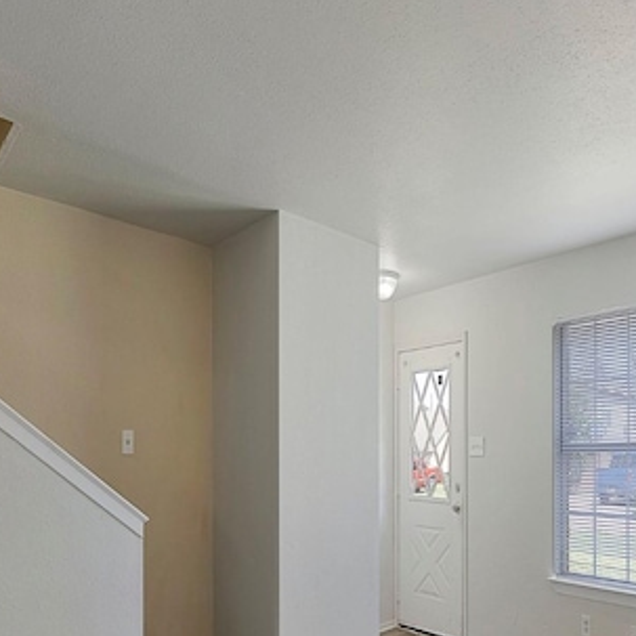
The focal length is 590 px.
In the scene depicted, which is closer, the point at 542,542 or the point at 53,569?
the point at 53,569

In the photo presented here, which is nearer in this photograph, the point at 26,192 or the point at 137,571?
the point at 137,571

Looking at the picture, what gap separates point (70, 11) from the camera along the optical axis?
1972mm

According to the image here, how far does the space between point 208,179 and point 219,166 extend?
0.15m

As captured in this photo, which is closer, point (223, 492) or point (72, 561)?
point (72, 561)

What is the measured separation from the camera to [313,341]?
3.19m

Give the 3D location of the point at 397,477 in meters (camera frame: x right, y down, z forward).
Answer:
(0.62, 1.25, 4.36)

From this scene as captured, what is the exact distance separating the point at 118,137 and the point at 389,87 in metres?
1.11

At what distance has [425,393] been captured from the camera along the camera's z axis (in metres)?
4.29

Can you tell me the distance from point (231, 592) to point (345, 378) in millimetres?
1354

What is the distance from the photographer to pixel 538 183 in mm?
2693

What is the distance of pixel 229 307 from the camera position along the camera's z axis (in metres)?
3.58

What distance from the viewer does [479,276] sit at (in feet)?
13.2

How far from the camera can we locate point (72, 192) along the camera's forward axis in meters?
3.25

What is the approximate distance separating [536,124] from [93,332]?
2.38 m

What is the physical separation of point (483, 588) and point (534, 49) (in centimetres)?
305

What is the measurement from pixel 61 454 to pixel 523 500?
2.53 m

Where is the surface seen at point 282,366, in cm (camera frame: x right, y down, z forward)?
(-15, 28, 304)

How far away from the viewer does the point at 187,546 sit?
11.0ft

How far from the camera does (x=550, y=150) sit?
241 cm

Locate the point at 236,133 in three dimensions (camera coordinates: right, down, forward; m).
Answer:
(-0.27, -0.64, 2.52)
